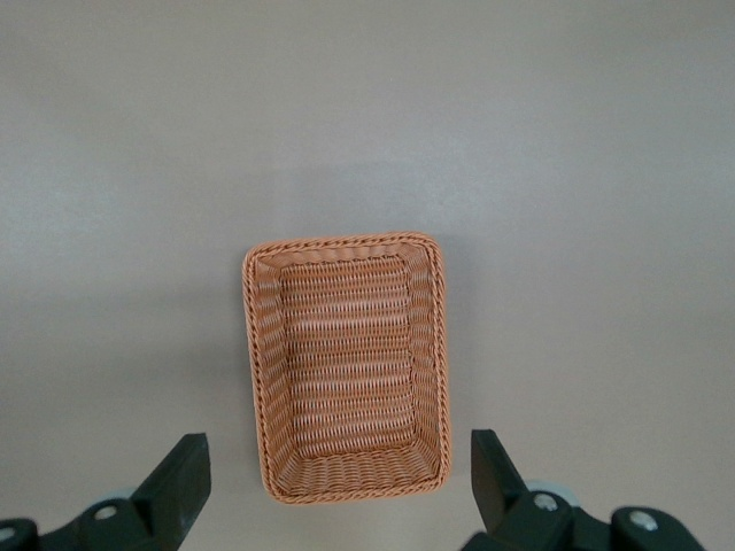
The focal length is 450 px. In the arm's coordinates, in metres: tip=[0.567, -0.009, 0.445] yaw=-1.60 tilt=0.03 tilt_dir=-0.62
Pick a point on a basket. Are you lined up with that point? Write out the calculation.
Basket: pixel (346, 310)
Where the gripper would land: (353, 291)
Gap right in the image ≈ -0.011 m
Gap up in the image ≈ -0.024 m
Image right, in the arm's axes = (cos(yaw), sin(yaw)) = (cos(-1.60), sin(-1.60)) = (-0.029, -1.000)
Image up, in the arm's axes = (-sin(yaw), cos(yaw)) = (1.000, -0.029)
Move = gap right × image right + gap up × image up = -0.011 × (-0.029, -1.000) + (-0.024) × (1.000, -0.029) = (-0.024, 0.012) m
Target = tip + move = (0.567, -0.009) + (-0.024, 0.012) = (0.543, 0.003) m
Length of the move = √((-0.024)² + 0.012²) = 0.027 m
Lined up (within 0.02 m)? 0.027 ≥ 0.02, so no
